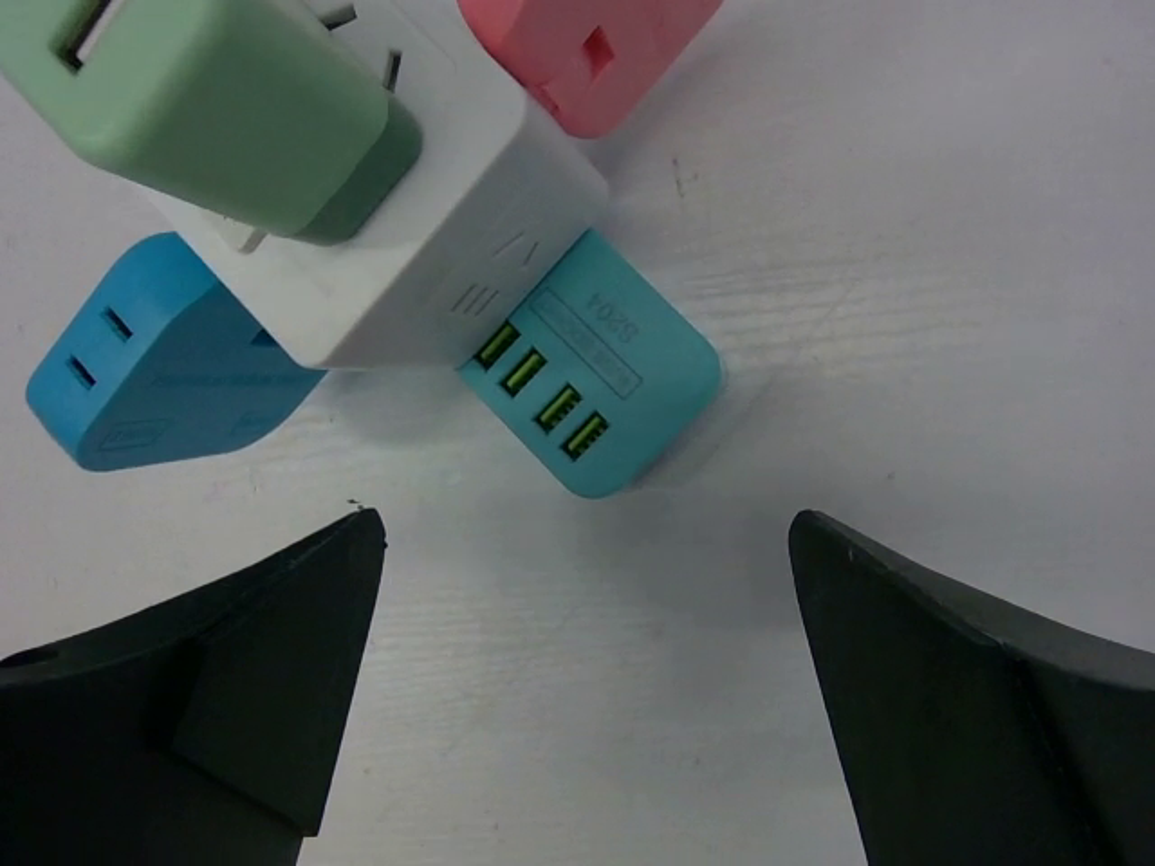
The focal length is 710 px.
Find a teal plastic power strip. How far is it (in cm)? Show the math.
Position in the image: (596, 370)
Edge pixels: (524, 303), (668, 444)
Span in the image = √((668 − 524)² + (444 − 303)²) = 202 px
Actual span ≈ 4.8 cm
Distance = focal length × actual span ÷ span in the image = 710 × 4.8 ÷ 202 = 16.9 cm
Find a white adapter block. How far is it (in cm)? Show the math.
Position in the image: (498, 197)
Edge pixels: (258, 320), (517, 84)
Span in the image = √((517 − 258)² + (320 − 84)²) = 350 px
Actual span ≈ 5.8 cm
Distance = focal length × actual span ÷ span in the image = 710 × 5.8 ÷ 350 = 11.8 cm
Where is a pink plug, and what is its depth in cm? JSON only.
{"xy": [587, 58], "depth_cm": 13.4}
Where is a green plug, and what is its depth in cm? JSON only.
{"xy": [230, 107], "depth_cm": 7.8}
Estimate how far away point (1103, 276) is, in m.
0.172
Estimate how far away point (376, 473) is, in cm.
21.4
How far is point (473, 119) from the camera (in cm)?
10.8
